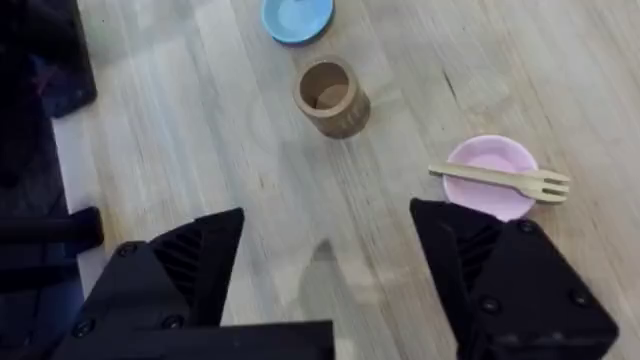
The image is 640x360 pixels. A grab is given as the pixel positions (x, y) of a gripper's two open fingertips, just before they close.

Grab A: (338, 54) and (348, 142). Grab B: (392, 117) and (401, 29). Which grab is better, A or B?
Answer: A

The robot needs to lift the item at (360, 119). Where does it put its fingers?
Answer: [[296, 121], [369, 79]]

